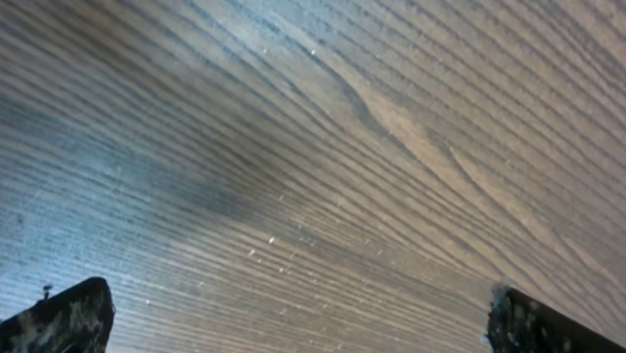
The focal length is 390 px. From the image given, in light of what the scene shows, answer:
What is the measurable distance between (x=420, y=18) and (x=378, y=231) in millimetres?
106

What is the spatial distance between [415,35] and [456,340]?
222 mm

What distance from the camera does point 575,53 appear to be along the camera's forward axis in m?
0.203

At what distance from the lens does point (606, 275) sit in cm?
32.4

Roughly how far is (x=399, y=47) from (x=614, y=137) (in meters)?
0.176

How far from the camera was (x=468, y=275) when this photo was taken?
254 mm

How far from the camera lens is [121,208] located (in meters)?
0.152

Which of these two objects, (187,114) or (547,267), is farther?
(547,267)

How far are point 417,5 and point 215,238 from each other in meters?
0.132

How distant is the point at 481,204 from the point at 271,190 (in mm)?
129

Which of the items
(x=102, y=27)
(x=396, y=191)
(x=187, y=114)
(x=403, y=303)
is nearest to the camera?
(x=102, y=27)

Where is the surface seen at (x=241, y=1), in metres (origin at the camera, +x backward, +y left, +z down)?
(-0.135, 0.025, -0.062)

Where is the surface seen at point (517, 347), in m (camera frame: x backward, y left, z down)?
(-0.086, -0.045, 0.037)

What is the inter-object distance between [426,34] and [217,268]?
0.140 m

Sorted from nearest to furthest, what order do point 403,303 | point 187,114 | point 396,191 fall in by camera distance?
point 187,114 → point 396,191 → point 403,303

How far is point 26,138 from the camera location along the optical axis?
13.0cm

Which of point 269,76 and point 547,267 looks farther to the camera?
point 547,267

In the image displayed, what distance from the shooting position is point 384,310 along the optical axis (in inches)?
9.41

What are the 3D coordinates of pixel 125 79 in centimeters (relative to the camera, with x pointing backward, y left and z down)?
(-13.2, 6.5, -3.4)

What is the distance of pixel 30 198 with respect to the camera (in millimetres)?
139

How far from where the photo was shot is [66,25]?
120 millimetres

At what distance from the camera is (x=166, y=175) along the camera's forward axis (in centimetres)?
15.3
